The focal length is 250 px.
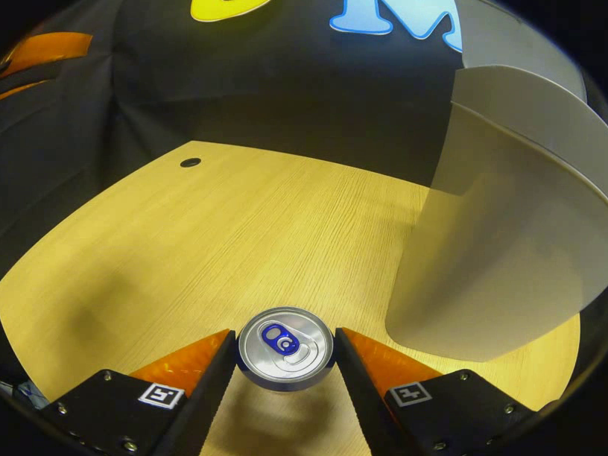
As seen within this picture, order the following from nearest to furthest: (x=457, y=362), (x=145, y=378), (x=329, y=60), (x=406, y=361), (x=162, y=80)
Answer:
1. (x=145, y=378)
2. (x=406, y=361)
3. (x=457, y=362)
4. (x=329, y=60)
5. (x=162, y=80)

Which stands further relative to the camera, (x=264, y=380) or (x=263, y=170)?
(x=263, y=170)

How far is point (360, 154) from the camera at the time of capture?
0.506 meters

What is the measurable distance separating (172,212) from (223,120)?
1.089ft

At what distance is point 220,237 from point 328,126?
35.2 cm

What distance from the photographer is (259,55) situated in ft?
1.231

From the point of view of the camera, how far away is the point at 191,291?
10.75 inches

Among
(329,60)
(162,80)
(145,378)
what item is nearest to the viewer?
(145,378)

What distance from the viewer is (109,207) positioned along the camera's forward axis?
394 millimetres

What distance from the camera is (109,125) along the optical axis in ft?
1.756

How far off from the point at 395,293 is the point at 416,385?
0.210 m

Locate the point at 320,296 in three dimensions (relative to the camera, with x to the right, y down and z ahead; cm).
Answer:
(2.1, 9.6, 28.5)

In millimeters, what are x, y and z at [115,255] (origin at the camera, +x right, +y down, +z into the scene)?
(-315, 50, 302)

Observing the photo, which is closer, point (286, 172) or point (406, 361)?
point (406, 361)

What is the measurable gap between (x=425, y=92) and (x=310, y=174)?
1.051 feet

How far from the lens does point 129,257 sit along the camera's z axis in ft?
0.992

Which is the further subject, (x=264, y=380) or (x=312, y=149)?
(x=312, y=149)

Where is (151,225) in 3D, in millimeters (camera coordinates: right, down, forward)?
(-272, -7, 362)

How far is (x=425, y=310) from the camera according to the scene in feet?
0.594

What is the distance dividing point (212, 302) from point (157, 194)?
32.1 cm

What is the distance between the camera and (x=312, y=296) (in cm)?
28.4

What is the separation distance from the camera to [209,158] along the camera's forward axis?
55.1 centimetres

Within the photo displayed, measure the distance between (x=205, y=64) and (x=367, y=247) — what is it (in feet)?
1.958
